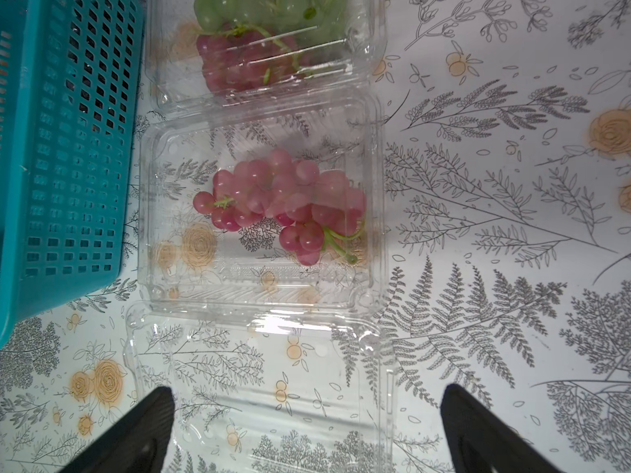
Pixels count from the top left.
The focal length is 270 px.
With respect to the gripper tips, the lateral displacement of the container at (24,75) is 18.5 centimeters to the left.
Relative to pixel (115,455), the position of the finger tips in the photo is higher.
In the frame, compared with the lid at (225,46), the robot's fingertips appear lower.
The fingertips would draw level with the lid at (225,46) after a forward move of 18.4 centimeters.
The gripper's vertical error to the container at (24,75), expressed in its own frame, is 10.0 centimeters up.
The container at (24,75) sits 18.0 centimeters from the camera.
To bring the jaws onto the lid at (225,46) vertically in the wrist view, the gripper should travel 12.0 centimeters up.
